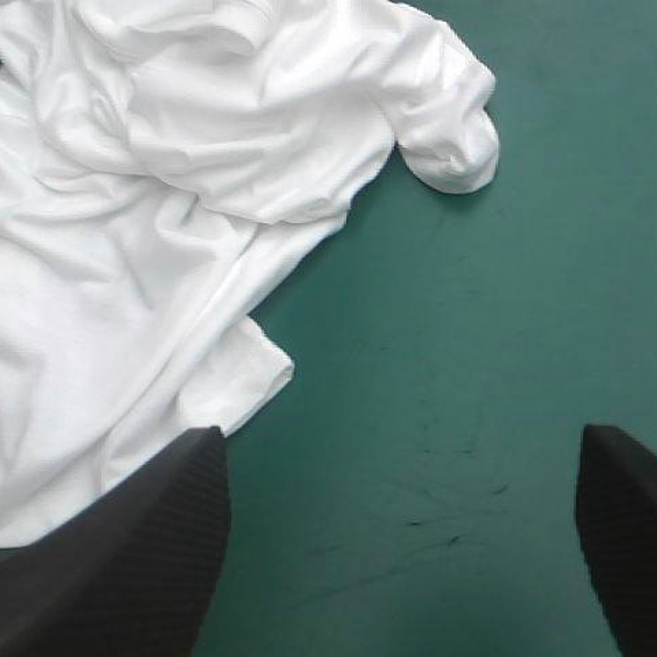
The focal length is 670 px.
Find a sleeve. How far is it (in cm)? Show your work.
Position in the image: (429, 85)
Endpoints: (382, 111), (481, 62)
Size in the image = sqrt((481 - 382)^2 + (111 - 62)^2) = 110 px
Actual size: about 6.8 cm
Depth = focal length * actual size / size in the image = 670 * 6.8 / 110 = 41.4 cm
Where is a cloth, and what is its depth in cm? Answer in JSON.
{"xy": [162, 151], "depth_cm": 37.4}
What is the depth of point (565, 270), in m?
0.371
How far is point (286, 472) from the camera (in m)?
0.337
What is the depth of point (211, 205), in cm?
38.3
